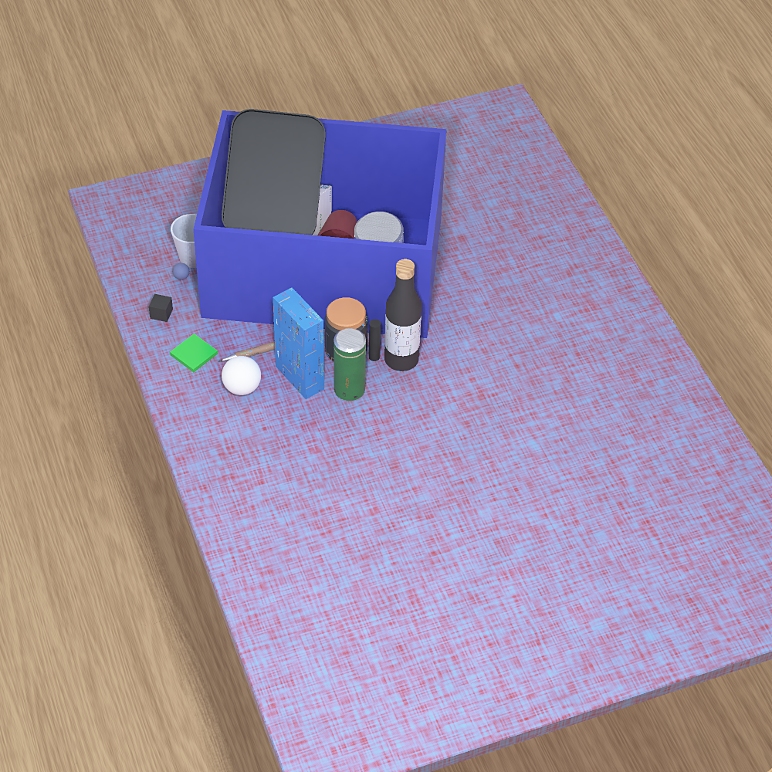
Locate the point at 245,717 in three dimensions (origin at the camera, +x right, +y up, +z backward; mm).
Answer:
(-263, -619, -3340)

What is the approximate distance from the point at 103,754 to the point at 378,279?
3.378 feet

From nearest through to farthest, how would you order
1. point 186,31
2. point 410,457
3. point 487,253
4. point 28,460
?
1. point 410,457
2. point 487,253
3. point 28,460
4. point 186,31

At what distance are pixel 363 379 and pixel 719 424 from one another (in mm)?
606

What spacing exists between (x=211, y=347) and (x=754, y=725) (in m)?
1.24

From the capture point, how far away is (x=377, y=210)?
10.859ft

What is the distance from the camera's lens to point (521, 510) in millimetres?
2895

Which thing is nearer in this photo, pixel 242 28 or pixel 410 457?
pixel 410 457

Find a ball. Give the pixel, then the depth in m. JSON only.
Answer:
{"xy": [181, 271], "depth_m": 3.187}

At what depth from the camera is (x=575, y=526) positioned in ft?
9.44

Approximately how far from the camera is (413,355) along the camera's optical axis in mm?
3060

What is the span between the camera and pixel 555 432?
300.1cm

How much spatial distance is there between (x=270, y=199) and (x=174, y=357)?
320 millimetres

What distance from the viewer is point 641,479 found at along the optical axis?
2942mm

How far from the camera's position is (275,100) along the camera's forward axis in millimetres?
4455

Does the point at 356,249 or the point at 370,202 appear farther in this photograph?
the point at 370,202

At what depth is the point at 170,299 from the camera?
10.291ft

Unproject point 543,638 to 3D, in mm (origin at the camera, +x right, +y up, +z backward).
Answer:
(241, -388, -2740)
